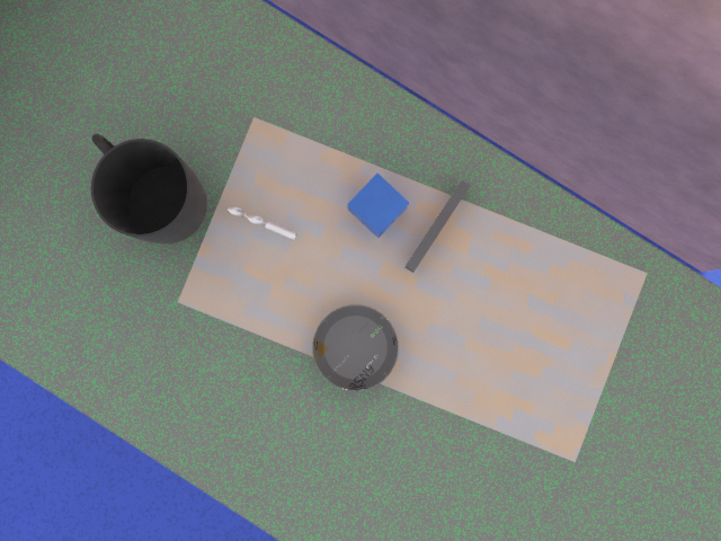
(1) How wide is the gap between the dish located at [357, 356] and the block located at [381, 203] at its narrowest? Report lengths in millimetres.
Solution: 79
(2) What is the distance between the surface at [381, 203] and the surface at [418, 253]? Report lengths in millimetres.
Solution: 72
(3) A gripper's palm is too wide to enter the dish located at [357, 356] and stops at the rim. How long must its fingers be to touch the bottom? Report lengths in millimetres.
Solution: 16
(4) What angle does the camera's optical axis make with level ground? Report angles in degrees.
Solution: 87
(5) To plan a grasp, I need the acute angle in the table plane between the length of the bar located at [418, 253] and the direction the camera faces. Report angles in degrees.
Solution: 33
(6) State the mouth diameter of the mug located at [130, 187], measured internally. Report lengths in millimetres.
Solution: 95
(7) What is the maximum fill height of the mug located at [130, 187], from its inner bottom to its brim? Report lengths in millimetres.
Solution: 123
